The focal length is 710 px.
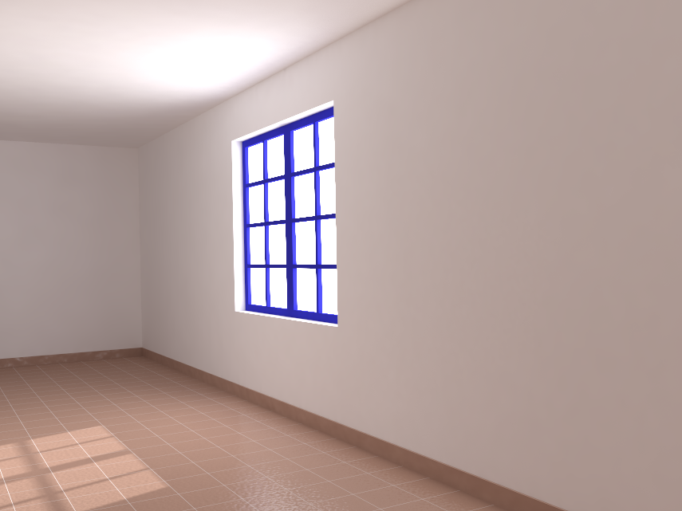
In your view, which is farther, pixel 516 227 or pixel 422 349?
pixel 422 349

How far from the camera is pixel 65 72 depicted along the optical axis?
5.05 metres

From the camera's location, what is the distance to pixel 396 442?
3930 millimetres

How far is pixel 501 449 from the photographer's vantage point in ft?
10.5

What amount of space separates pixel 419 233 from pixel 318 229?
130cm

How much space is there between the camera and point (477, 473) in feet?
11.0

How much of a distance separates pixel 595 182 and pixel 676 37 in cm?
58

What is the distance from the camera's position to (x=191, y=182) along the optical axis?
686 centimetres

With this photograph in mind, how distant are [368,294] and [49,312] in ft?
17.1

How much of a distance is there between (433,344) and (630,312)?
120 cm

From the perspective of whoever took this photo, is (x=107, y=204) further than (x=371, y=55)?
Yes

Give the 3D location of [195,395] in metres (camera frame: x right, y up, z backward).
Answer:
(-1.23, -1.19, -5.99)

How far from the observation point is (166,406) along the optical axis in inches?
218

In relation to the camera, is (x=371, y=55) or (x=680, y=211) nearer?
(x=680, y=211)

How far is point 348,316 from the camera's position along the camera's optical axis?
14.3 feet

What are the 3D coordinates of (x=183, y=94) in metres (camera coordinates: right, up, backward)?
(-1.29, 1.31, -5.78)

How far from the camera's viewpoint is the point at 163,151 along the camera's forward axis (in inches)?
300

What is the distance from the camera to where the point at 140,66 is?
4.92 metres

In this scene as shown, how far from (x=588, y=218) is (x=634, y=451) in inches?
35.2

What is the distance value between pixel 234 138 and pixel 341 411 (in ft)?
8.49

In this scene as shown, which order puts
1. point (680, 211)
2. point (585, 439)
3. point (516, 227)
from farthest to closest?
point (516, 227), point (585, 439), point (680, 211)

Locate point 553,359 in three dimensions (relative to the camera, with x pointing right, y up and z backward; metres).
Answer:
(0.88, -0.43, -2.93)

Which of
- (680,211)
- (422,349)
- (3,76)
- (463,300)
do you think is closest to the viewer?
(680,211)
